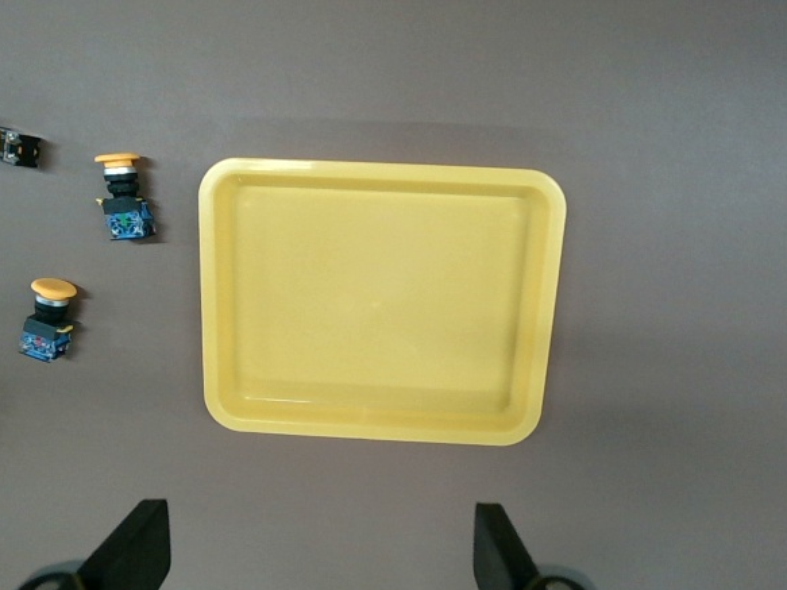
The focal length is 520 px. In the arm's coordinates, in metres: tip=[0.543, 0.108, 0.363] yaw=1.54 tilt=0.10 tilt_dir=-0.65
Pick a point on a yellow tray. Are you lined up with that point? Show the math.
Yellow tray: pixel (378, 296)
Where the gripper would land: (368, 314)
Offset right in the image ≈ 0.010 m
Offset up in the image ≈ 0.018 m
Image right, in the arm's axes = (cos(yaw), sin(yaw)) = (cos(1.54), sin(1.54)) = (0.031, 1.000)
Image up, in the arm's axes = (-sin(yaw), cos(yaw)) = (-1.000, 0.031)
Move = offset right × image right + offset up × image up = 0.010 × (0.031, 1.000) + 0.018 × (-1.000, 0.031) = (-0.018, 0.011) m
New position = tip + move = (0.543, 0.108) + (-0.018, 0.011) = (0.525, 0.119) m
Length of the move = √((-0.018)² + 0.011²) = 0.021 m
Lined up (within 0.02 m)? 0.021 ≥ 0.02, so no
